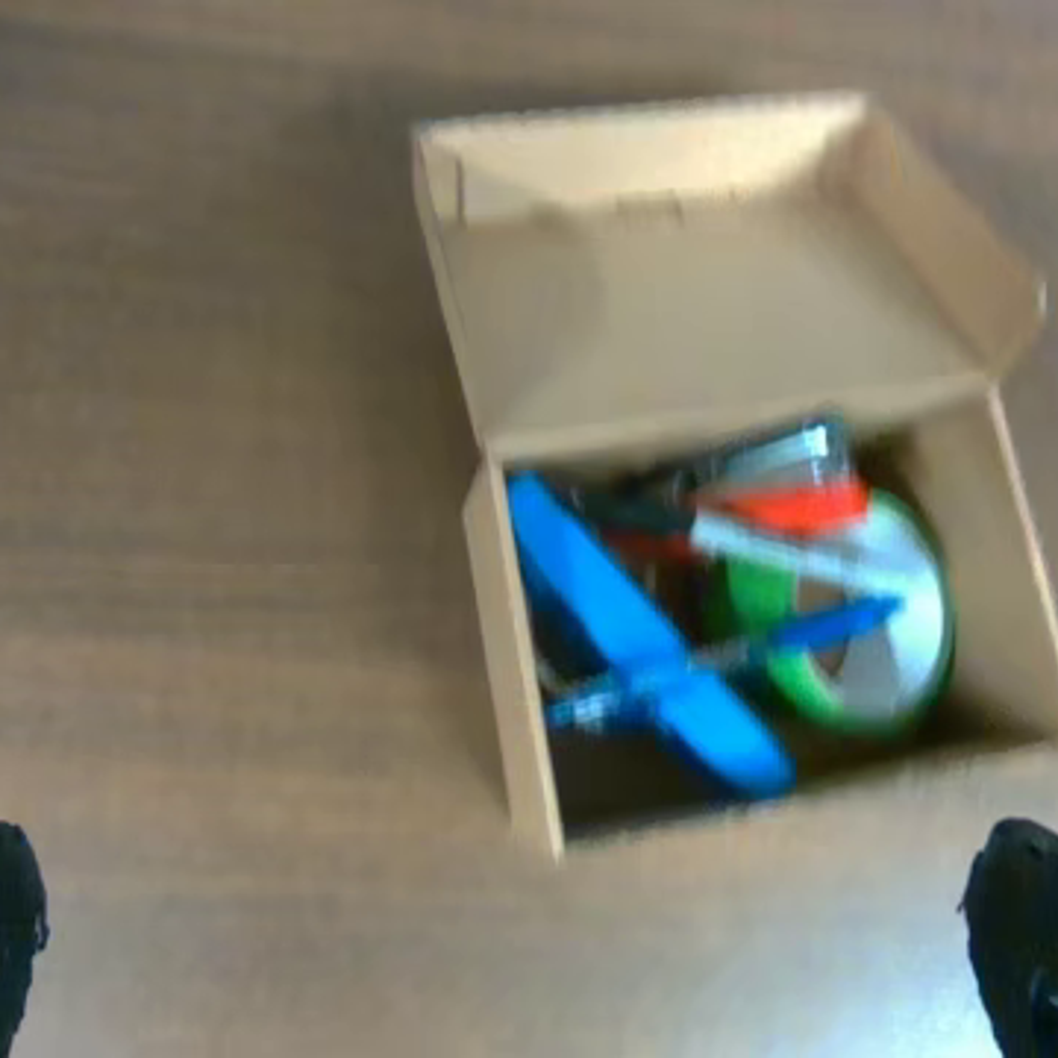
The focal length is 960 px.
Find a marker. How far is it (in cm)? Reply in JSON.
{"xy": [603, 700], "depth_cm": 32.7}
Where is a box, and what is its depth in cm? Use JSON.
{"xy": [727, 268], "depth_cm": 38.5}
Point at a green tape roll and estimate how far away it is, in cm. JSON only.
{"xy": [871, 700], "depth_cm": 36.5}
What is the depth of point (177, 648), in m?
0.40
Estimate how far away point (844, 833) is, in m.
0.42
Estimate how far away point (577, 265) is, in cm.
38.5
